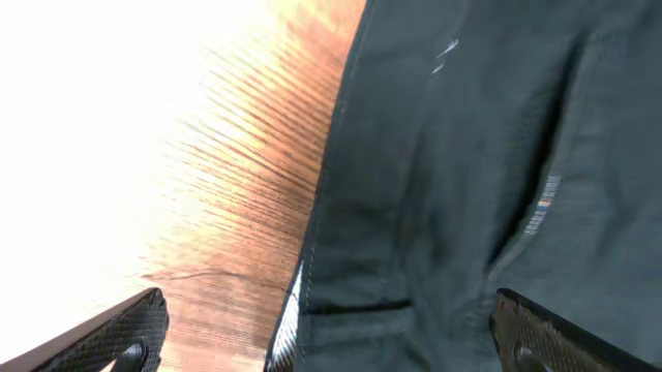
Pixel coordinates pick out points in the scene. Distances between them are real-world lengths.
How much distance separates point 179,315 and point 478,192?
0.147 metres

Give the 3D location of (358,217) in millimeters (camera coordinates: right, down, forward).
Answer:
(12, 14, 149)

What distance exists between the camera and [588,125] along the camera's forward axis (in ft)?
0.559

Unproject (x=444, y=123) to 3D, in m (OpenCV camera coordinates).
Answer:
(0.050, -0.028, 0.148)

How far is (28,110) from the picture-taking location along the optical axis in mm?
106

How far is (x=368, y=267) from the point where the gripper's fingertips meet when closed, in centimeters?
6.2

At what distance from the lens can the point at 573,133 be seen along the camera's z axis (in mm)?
169

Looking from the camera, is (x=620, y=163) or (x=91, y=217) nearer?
(x=91, y=217)

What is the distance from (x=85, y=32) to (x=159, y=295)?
8.4 cm

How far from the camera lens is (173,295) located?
0.454ft

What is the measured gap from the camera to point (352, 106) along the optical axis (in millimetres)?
135

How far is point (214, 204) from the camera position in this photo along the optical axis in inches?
5.18

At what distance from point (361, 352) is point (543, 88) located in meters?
0.154

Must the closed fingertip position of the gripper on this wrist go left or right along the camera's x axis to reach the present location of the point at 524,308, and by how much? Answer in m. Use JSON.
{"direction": "right", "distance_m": 0.047}

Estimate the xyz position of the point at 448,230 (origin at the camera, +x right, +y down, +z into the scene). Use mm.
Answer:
(56, 21, 162)

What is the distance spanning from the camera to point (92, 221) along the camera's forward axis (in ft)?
0.397

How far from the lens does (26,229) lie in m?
0.116

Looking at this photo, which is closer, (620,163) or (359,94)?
(359,94)

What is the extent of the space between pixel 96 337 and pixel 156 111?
76mm

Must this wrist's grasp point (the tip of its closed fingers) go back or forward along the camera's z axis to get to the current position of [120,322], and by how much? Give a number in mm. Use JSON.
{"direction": "back", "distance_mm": 20}

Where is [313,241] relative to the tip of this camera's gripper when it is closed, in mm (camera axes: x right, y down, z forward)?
(-7, -10, 51)

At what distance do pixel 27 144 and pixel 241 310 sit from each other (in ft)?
0.328

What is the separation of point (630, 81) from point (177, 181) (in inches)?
8.70

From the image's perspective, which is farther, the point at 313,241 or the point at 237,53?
the point at 313,241

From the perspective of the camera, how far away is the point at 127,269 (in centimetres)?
13.0
